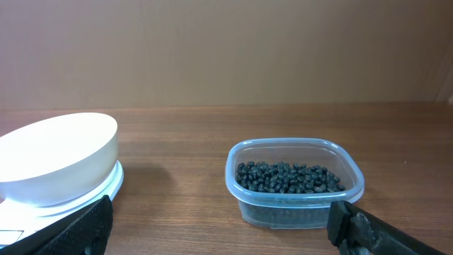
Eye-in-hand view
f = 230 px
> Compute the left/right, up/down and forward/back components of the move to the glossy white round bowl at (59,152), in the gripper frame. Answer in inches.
Move 10.7 inches left, 4.8 inches down and 9.8 inches forward.
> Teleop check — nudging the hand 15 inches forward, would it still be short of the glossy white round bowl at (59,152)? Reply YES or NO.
NO.
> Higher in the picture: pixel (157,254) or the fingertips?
In the picture, the fingertips appear higher than pixel (157,254).
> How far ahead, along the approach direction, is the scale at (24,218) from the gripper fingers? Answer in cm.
Looks like 14.5 centimetres.
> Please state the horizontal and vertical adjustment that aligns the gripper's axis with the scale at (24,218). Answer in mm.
The alignment correction needed for the scale at (24,218) in gripper coordinates is 259 millimetres left and 159 millimetres down.
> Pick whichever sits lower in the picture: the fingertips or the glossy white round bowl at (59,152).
The fingertips are lower in the picture.
